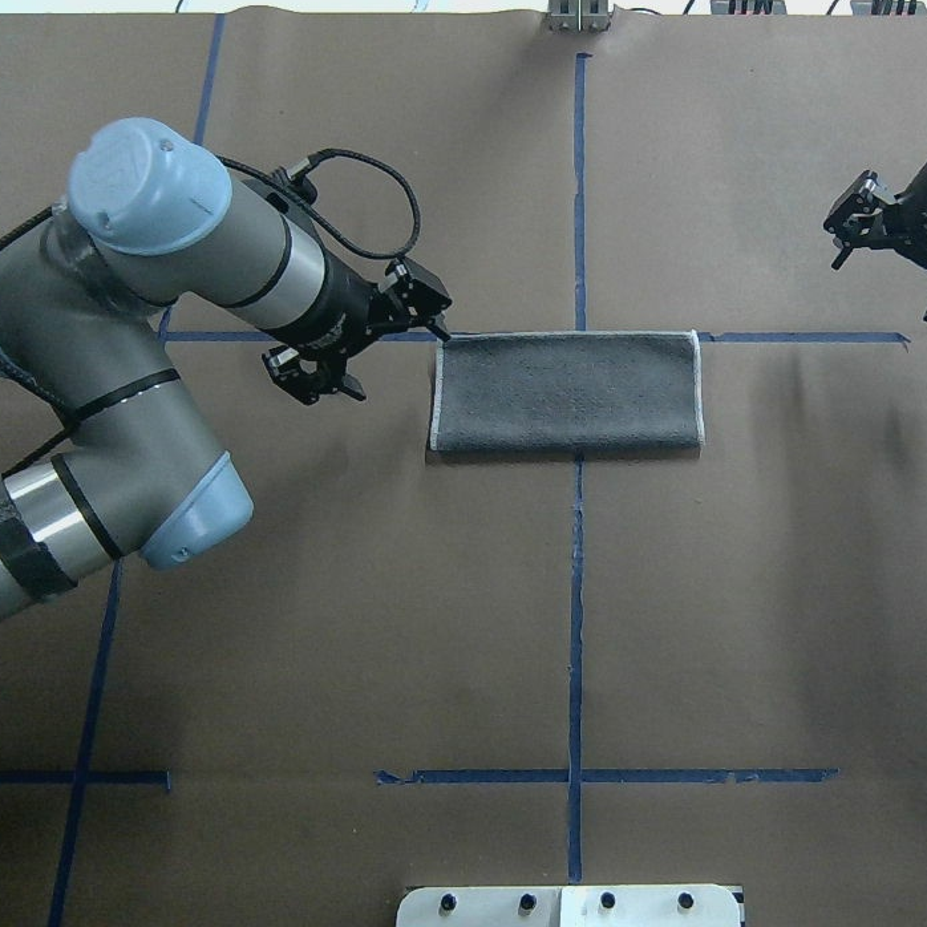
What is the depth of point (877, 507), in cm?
84.1
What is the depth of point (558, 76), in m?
1.01
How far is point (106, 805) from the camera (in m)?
0.74
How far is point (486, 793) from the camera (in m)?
0.75
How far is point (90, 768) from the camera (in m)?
0.76
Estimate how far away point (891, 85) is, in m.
1.01
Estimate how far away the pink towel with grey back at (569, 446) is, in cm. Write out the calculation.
Physical span ~ 24.7 cm
Edge pixels: (434, 450), (704, 442)
Span in pixels = sqrt((704 - 434)**2 + (450 - 442)**2) = 270 px
Focal length ~ 930 px
Distance = focal length * physical span / span in pixels = 930 * 24.7 / 270 = 85.1 cm
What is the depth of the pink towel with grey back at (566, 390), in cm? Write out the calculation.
Physical span ~ 25.1 cm
Edge pixels: (432, 390), (701, 390)
Span in pixels = 701 - 432 = 269 px
Distance = focal length * physical span / span in pixels = 930 * 25.1 / 269 = 86.8 cm
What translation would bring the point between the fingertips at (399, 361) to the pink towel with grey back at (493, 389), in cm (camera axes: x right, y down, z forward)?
7.7, 2.1, 5.3
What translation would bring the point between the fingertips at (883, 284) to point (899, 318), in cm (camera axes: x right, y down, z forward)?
4.2, 1.7, 8.6
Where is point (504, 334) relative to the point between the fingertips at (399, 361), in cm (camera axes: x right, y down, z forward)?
8.4, -3.3, 7.3
